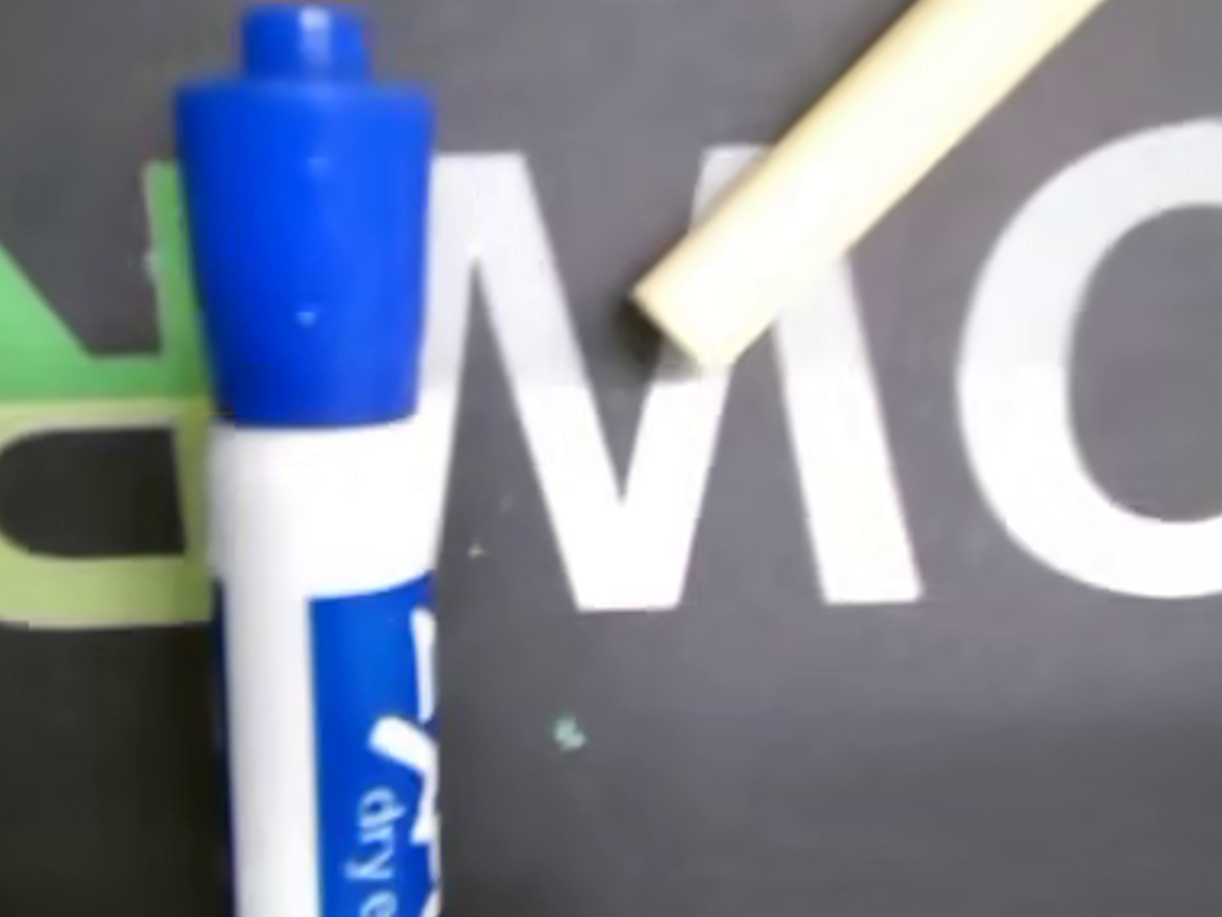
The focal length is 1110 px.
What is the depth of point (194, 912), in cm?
10.3
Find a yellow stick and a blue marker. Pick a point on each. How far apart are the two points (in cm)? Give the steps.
Yellow stick: at (998, 1), depth ~ 8.0 cm
Blue marker: at (329, 657), depth ~ 8.0 cm
Offset in the image plane ~ 6.7 cm
Depth offset = 8.0 - 8.0 = 0.0 cm
Total distance = sqrt(offset in the image plane**2 + depth offset**2) = sqrt(6.7**2 + 0.0**2) = 6.7 cm
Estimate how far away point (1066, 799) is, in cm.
10.2
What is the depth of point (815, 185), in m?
0.08
